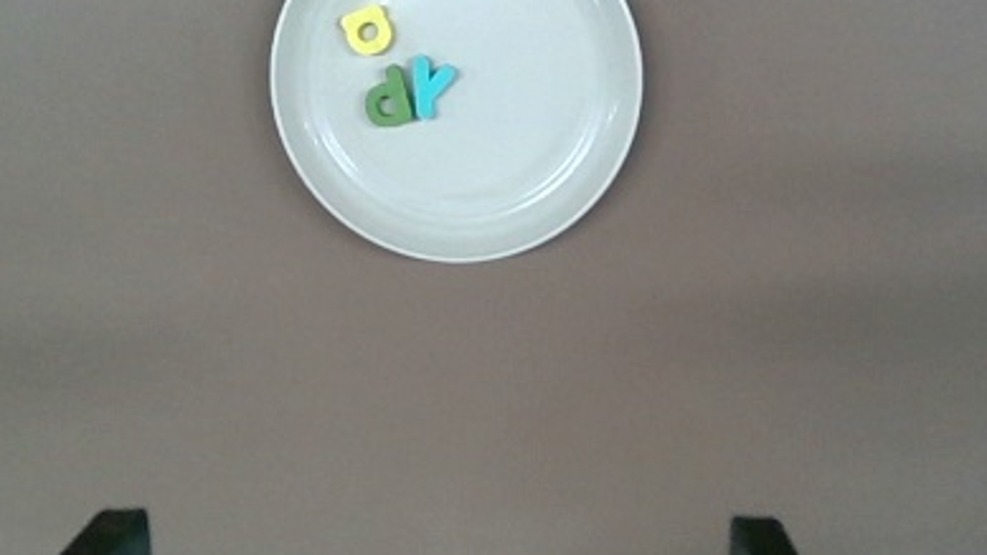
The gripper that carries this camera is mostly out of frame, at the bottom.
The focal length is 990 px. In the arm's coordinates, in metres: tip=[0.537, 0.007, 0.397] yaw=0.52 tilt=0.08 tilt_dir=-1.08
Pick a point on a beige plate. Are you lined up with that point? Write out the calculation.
Beige plate: at (544, 191)
Where the gripper would land: (488, 148)
Offset right in the picture ≈ 0.031 m
Offset up in the picture ≈ -0.025 m
Picture right, in the arm's axes = (cos(yaw), sin(yaw)) = (cos(0.52), sin(0.52)) = (0.868, 0.497)
Picture up, in the arm's axes = (-sin(yaw), cos(yaw)) = (-0.497, 0.868)
Move = offset right × picture right + offset up × picture up = 0.031 × (0.868, 0.497) + (-0.025) × (-0.497, 0.868) = (0.039, -0.006) m
Target = tip + move = (0.537, 0.007) + (0.039, -0.006) = (0.576, 0.001) m
Distance to move = √(0.039² + (-0.006)²) = 0.039 m
Lined up (within 0.02 m)? 0.039 ≥ 0.02, so no
